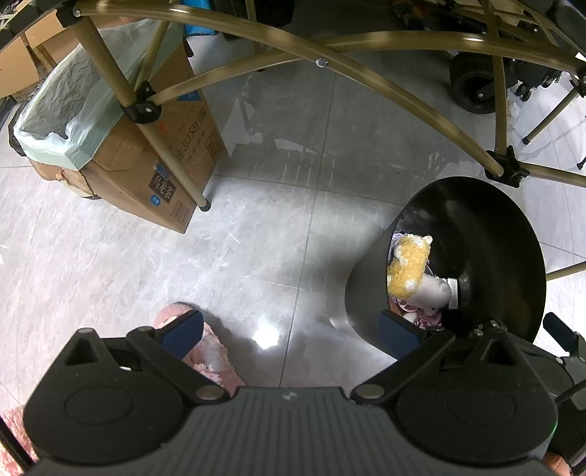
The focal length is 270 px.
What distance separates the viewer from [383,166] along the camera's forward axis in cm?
54.6

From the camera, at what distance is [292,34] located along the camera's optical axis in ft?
0.446

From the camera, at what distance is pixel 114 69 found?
0.177 metres

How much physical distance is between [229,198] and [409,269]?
0.365 m

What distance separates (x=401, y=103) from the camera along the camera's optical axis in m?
0.167

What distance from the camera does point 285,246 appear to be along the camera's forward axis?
512 mm

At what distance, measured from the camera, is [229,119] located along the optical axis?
0.586m

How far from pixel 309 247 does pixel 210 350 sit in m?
0.257

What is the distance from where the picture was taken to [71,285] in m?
0.501

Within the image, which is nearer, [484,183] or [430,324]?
[484,183]

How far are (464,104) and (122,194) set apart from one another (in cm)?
81.0

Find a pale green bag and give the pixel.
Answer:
(66, 102)

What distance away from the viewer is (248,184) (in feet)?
1.787

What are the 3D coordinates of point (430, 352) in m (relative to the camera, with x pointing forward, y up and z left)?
(0.075, -0.034, -0.044)

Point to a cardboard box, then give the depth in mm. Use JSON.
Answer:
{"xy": [146, 157], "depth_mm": 327}

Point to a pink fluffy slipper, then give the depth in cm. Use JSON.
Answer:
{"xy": [212, 359], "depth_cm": 40.5}

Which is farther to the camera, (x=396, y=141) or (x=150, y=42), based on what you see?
(x=396, y=141)

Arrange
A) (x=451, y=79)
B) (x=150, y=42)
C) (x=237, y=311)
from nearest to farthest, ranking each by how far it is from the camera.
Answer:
(x=150, y=42) < (x=237, y=311) < (x=451, y=79)

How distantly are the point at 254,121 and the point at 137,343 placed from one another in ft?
1.963

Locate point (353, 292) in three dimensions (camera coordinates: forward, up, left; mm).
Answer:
(385, -67, -89)
